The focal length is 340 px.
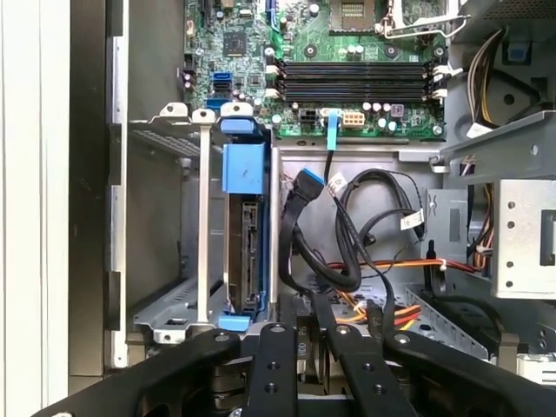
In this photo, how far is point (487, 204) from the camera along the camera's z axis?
31.7cm

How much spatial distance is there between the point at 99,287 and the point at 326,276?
13.6 cm

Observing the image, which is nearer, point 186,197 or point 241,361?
point 241,361

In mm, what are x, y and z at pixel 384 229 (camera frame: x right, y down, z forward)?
(103, 17, 334)

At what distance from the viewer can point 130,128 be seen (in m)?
0.18

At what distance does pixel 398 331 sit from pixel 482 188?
0.26m

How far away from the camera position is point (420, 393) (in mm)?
103

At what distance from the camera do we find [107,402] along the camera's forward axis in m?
0.08

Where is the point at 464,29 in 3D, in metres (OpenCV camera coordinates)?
(0.163, -0.162, 0.299)

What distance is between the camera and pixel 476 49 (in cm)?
32.0

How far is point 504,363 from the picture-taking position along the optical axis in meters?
0.17

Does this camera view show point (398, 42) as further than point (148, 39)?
Yes

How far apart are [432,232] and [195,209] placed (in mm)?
217

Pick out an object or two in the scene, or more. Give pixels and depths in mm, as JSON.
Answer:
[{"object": "disk", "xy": [244, 235], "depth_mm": 190}]

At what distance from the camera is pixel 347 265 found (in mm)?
259

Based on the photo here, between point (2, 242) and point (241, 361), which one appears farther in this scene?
point (2, 242)

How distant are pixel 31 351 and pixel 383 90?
0.44 m

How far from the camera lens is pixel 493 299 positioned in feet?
0.75
